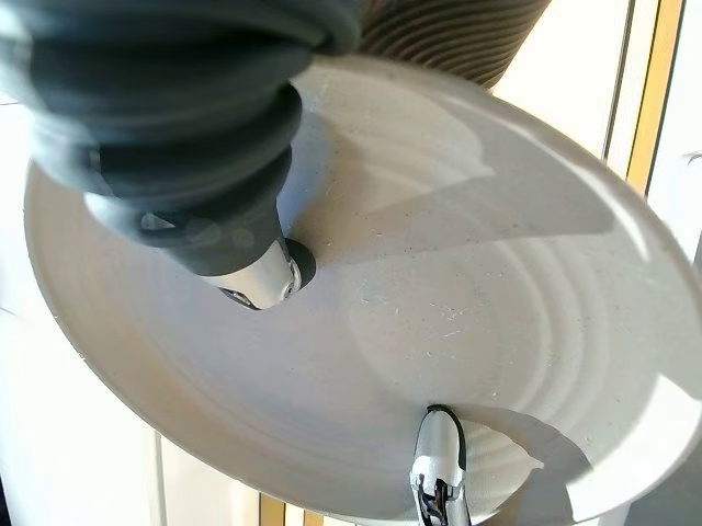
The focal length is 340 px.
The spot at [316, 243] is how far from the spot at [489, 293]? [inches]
2.7

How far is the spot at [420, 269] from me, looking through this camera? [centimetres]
13.3

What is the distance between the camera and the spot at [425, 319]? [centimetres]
14.3

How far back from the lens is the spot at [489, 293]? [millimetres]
132

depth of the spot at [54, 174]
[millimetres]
66

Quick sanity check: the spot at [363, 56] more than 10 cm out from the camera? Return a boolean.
False

